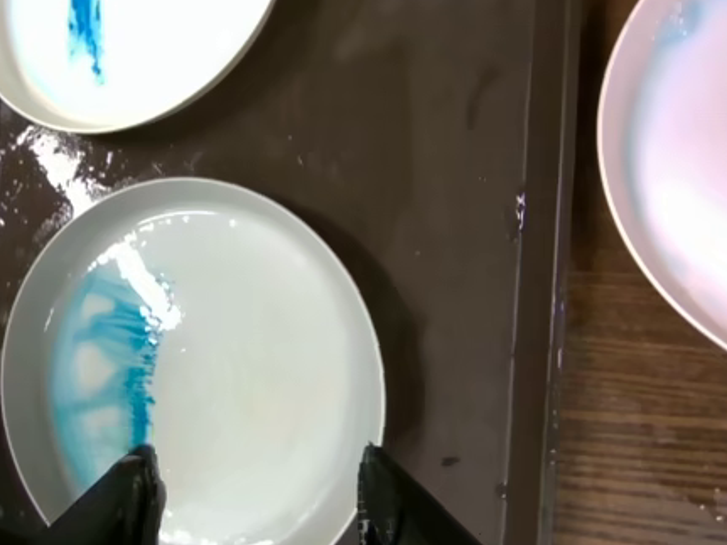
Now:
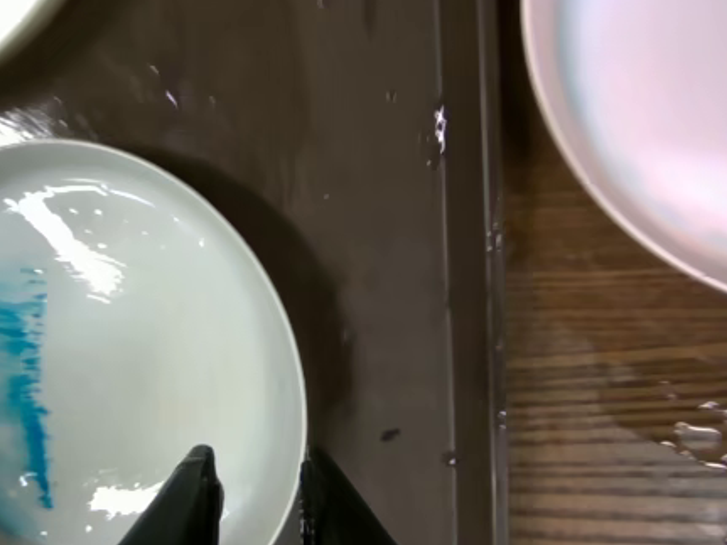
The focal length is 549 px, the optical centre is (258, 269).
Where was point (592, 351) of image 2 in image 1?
[639, 412]
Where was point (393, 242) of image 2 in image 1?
[471, 296]
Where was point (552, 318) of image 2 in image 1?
[604, 378]
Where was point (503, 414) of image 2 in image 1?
[554, 452]
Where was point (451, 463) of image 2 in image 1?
[502, 496]
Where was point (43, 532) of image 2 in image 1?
hidden
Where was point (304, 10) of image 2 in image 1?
[418, 106]
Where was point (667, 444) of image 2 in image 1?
[703, 508]
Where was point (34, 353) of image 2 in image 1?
[152, 350]
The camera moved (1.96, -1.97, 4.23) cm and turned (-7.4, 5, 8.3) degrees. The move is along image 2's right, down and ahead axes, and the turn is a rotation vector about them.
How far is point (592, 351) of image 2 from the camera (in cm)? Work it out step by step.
Same point in image 1: (639, 412)
Lens distortion: small
With the camera's turn undone = (639, 412) rotated by (7.4, -5, -8.3) degrees = (576, 284)
Shift in y = 284 - 351 = -67 px
Pixels from centre = 284 - 269 = 15 px
Depth = (focal length * move down - pixels from centre * move ahead) / shift = (549 * (-1.97) - 15 * 4.23) / (-67) = (-1081.53 - 63.45) / (-67) = -1144.98 / (-67) = 17.1 cm
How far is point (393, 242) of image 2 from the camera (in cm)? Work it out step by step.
Same point in image 1: (471, 296)
Lens distortion: small
With the camera's turn undone = (471, 296) rotated by (7.4, -5, -8.3) degrees = (415, 198)
Shift in y = 198 - 242 = -44 px
Pixels from centre = 198 - 269 = -71 px
Depth = (focal length * move down - pixels from centre * move ahead) / shift = (549 * (-1.97) - (-71) * 4.23) / (-44) = (-1081.53 - (-300.33)) / (-44) = -781.2 / (-44) = 17.8 cm
